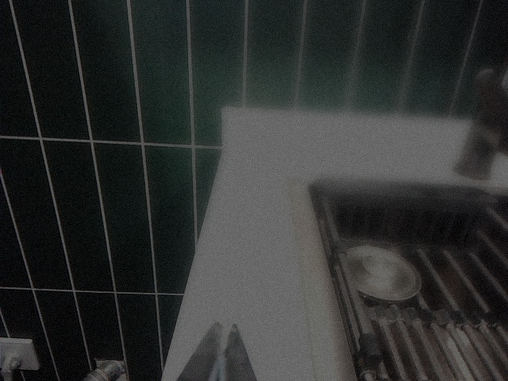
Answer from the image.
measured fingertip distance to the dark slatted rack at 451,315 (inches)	13
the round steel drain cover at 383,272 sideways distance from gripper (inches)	right by 5
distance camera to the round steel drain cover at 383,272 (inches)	15
